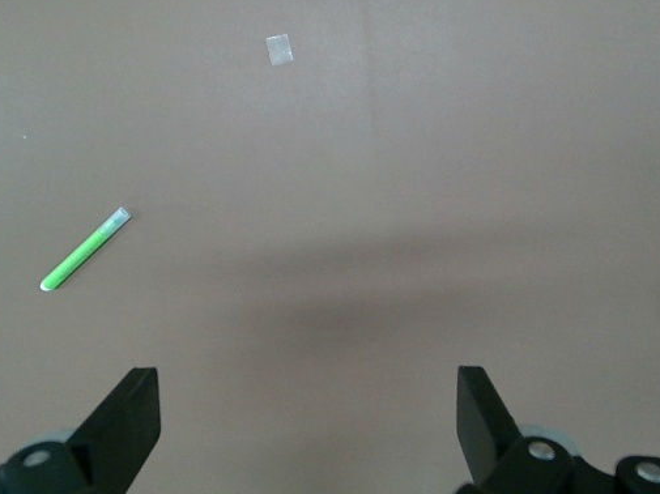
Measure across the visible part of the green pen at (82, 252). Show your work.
Physical size ≈ 13.3 cm
Edges: (43, 289), (127, 210)
Apparent size = √((127 − 43)² + (289 − 210)²) = 115 px
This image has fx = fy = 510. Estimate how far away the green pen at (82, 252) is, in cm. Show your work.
Distance = focal length × physical size / apparent size = 510 × 13.3 / 115 = 59.0 cm
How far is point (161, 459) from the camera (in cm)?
60.1
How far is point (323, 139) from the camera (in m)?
0.55
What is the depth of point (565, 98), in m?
0.54
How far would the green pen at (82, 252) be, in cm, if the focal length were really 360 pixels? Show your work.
Distance = focal length × physical size / apparent size = 360 × 13.3 / 115 = 41.6 cm
